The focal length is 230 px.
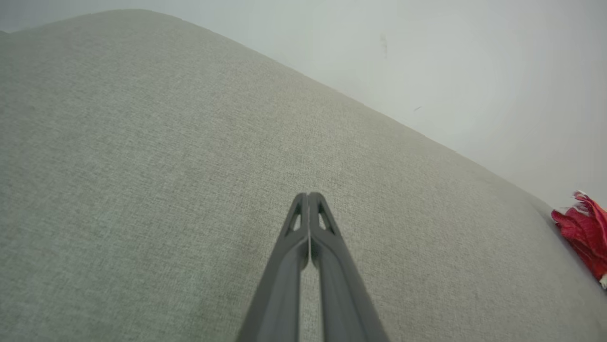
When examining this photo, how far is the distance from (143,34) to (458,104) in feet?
2.21

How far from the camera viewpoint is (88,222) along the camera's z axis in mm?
121

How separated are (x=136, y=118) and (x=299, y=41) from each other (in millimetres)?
450

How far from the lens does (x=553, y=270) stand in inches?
10.92

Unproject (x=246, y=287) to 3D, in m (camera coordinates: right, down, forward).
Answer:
(-0.031, 0.070, 0.131)

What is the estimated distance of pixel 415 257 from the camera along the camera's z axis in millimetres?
194

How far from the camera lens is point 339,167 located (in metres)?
0.23

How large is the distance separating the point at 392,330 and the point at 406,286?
0.114 ft

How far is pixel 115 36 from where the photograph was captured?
26.2 centimetres

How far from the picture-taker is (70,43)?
0.22m

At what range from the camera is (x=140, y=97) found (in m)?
0.20

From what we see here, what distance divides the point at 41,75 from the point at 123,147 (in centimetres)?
10.8

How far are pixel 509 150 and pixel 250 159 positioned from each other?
0.80 m

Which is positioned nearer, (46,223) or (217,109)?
(46,223)

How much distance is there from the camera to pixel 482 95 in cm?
57.4

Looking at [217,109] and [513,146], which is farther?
[513,146]

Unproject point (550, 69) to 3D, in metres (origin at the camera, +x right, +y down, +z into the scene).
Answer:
(0.584, -0.219, 0.518)

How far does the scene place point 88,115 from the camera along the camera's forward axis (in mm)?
166

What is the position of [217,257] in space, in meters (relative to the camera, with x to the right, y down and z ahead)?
(-0.049, 0.055, 0.136)

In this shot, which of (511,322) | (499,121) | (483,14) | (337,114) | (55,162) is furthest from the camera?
(499,121)

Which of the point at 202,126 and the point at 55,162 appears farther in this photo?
the point at 202,126

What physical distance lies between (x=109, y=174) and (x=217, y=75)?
0.545ft

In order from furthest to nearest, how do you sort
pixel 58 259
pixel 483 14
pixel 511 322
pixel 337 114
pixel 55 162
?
pixel 483 14 > pixel 337 114 > pixel 511 322 > pixel 55 162 > pixel 58 259
